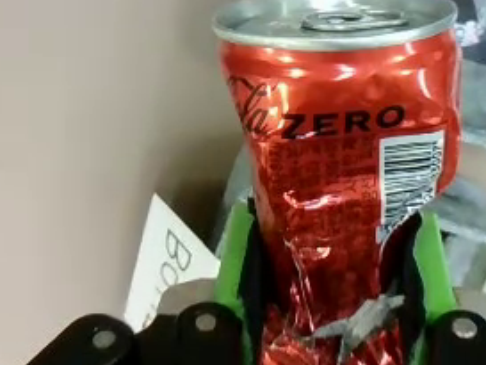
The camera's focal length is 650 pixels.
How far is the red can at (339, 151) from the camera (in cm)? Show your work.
True span ≈ 4.2 cm
Edge pixels: (254, 171), (460, 123)
Span in the image = √((460 − 254)² + (171 − 123)²) = 212 px
Distance from the camera = focal length × true span / span in the image = 650 × 4.2 / 212 = 12.9 cm
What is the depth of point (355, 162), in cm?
12.3
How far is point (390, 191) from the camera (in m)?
0.125
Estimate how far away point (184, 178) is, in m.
0.489
